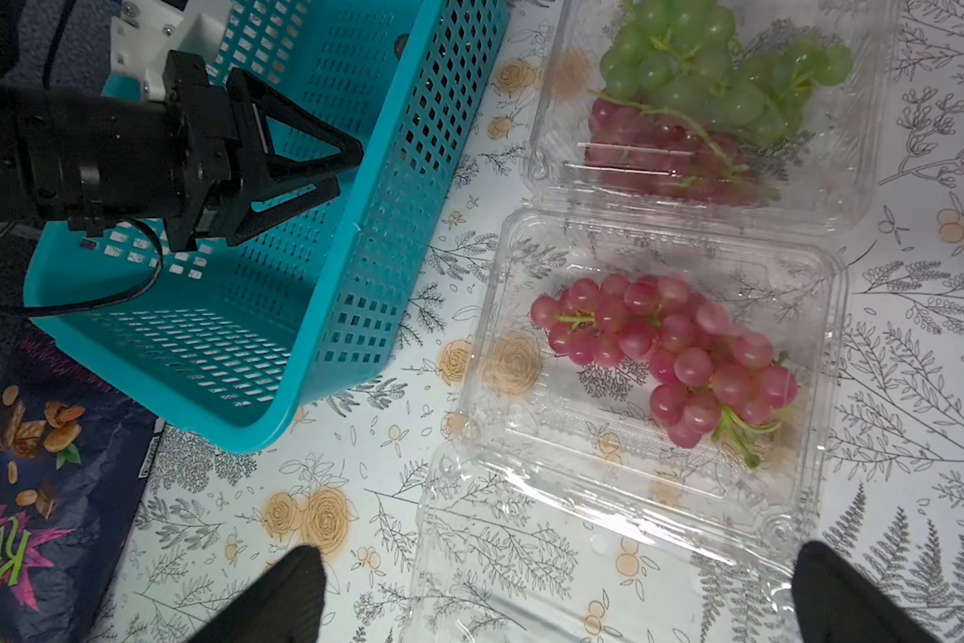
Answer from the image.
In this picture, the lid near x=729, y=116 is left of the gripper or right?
Right, that's it.
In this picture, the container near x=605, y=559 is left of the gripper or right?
Right, that's it.
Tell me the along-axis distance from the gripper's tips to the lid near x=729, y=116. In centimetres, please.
20.0 cm or so.
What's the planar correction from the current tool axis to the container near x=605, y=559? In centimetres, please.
To center the container near x=605, y=559 on the tool axis, the gripper moves 2.9 cm right and 15.9 cm down.
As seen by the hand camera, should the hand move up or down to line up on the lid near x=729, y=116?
It has to go up to point at the lid near x=729, y=116.
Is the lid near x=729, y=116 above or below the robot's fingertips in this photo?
The lid near x=729, y=116 appears above the robot's fingertips in the photo.
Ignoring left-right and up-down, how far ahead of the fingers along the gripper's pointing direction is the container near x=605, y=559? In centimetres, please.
Close to 12.0 cm.
